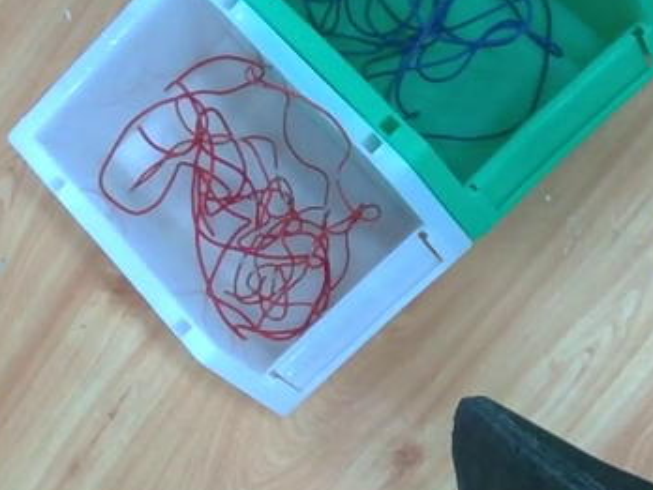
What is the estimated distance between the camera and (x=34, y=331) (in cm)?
43.9

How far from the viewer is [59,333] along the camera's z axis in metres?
0.437

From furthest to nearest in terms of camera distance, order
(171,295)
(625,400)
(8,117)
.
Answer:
(8,117)
(625,400)
(171,295)

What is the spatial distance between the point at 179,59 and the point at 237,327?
0.135m

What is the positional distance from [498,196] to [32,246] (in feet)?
0.826

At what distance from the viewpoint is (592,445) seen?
1.298ft

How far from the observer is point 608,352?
0.398 m

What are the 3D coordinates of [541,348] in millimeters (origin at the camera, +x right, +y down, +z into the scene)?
(101, 50, 403)

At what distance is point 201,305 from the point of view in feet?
1.170

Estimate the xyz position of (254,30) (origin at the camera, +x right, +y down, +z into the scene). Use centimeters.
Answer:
(-3.2, -9.1, 35.3)

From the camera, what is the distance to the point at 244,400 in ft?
1.376

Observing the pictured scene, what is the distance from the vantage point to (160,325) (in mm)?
430

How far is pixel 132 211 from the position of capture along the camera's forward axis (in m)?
0.387

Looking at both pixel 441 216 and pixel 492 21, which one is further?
pixel 492 21

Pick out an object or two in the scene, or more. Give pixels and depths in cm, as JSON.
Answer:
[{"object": "green box", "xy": [558, 124], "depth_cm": 36.9}, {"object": "white box", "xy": [152, 57], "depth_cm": 38.4}]

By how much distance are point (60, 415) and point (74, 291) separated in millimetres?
70

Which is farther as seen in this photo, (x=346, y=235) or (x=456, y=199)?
(x=346, y=235)

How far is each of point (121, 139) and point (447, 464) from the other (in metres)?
0.229
